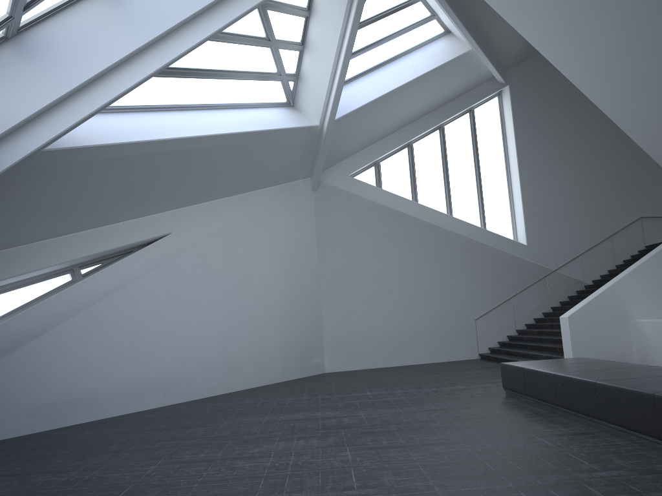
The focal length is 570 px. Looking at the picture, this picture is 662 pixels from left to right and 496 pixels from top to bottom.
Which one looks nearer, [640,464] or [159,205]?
[640,464]

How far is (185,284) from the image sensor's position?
12591mm

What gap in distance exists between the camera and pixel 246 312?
1430cm

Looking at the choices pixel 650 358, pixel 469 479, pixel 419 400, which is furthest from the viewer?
pixel 650 358

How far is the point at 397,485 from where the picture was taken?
4.99 metres

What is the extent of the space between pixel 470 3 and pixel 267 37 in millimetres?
6545

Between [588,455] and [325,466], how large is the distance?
8.46ft

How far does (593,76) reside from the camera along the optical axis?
12.6 metres

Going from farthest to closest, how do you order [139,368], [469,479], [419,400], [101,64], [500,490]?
1. [139,368]
2. [419,400]
3. [101,64]
4. [469,479]
5. [500,490]

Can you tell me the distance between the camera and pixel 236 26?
12406mm

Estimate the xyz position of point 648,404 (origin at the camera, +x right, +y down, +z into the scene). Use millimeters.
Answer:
(3093, 1529, 5591)

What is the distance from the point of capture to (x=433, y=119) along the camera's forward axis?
64.2ft

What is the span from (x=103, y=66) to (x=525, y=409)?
8.16 metres

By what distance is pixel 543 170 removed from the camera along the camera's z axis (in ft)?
67.6

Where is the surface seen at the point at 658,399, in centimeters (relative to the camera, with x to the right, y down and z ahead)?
(309, 143, 542)

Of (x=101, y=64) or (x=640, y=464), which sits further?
(x=101, y=64)

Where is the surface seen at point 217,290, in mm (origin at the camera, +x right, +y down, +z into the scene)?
(-2667, 1010, 13475)

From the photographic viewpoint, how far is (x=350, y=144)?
17.9 metres

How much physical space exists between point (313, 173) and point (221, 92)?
4.70m

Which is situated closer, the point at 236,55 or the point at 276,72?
the point at 236,55

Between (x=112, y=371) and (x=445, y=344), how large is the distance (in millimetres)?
11005

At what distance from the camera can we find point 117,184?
1083 centimetres

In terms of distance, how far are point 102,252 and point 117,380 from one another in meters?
2.45
